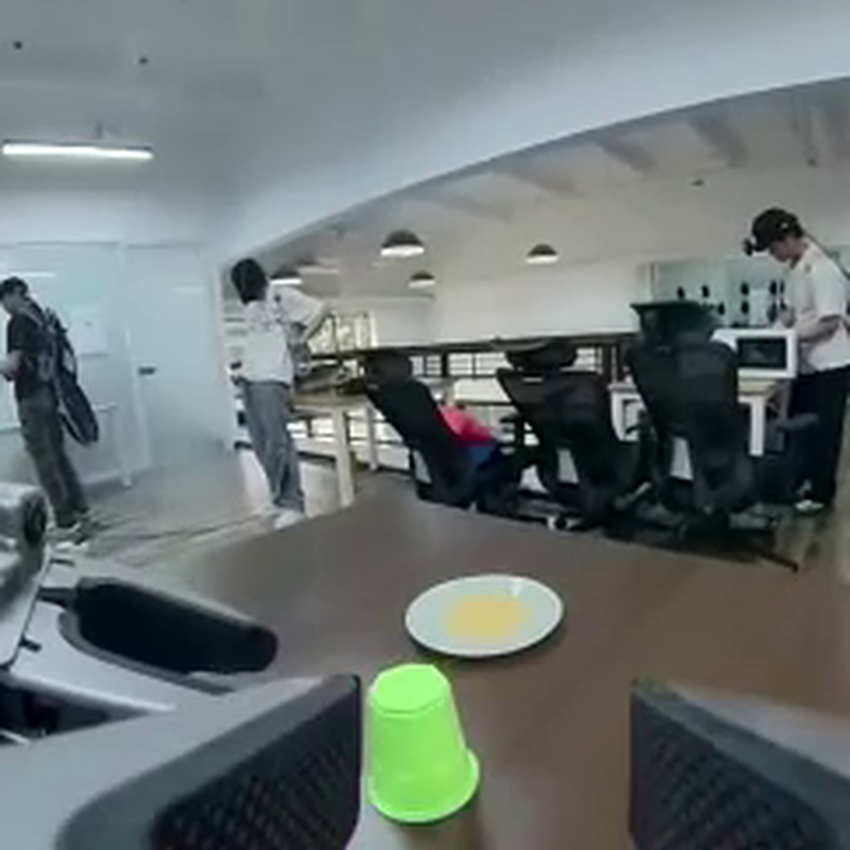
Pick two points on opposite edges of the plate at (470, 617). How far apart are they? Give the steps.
Actual size ≈ 15.4 cm
Opposite edges: (407, 615), (561, 615)
Apparent size = 561 − 407 = 154 px
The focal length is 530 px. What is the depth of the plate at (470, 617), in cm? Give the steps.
Distance from the camera = focal length × actual size ÷ apparent size = 530 × 15.4 ÷ 154 = 53.0 cm
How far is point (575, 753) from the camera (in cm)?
32.6
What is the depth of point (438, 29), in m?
2.988
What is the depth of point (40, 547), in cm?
17.0
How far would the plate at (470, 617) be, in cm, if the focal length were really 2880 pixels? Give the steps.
Distance from the camera = focal length × actual size ÷ apparent size = 2880 × 15.4 ÷ 154 = 288.0 cm
